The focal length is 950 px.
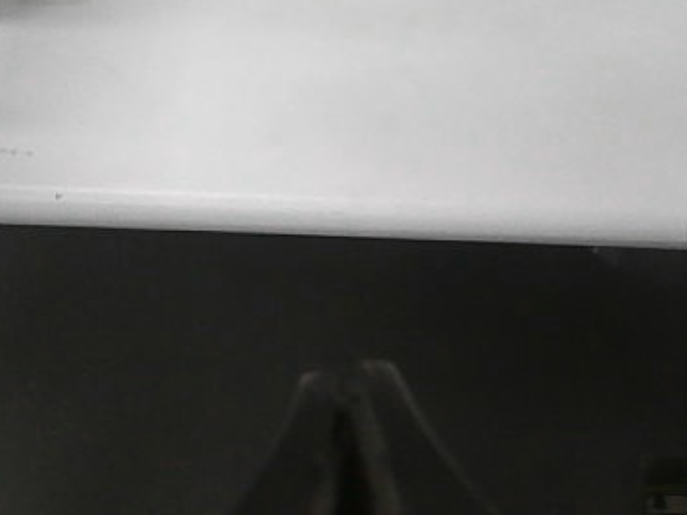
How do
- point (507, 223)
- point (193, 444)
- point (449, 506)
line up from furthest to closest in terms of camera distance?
point (193, 444) → point (507, 223) → point (449, 506)

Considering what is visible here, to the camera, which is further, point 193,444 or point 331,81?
point 193,444

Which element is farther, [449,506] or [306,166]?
[306,166]

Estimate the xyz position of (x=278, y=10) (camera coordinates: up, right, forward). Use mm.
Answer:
(111, -29, 417)

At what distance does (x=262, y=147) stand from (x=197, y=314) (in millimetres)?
776

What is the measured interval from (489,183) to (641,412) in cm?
80.6

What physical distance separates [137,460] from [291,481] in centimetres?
104.6

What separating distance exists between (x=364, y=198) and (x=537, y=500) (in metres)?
0.781

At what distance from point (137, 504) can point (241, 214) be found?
2.524ft

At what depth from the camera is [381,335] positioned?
44.91 inches

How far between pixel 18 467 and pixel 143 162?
2.619ft

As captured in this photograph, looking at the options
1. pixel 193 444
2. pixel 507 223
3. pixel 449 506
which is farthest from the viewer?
pixel 193 444

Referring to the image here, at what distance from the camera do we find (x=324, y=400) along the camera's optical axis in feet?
0.338

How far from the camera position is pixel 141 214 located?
0.382 meters

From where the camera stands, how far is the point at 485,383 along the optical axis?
1.121 metres

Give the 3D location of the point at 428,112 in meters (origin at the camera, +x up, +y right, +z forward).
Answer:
(0.062, 0.036, 0.400)

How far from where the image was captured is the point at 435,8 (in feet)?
1.379

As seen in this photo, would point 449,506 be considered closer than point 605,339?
Yes

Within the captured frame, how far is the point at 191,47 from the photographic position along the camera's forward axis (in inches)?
16.09

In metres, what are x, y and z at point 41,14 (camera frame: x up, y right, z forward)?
(0.107, -0.133, 0.412)

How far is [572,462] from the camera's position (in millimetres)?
1093

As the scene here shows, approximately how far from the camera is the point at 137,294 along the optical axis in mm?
1152

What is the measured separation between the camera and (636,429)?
1.107 meters
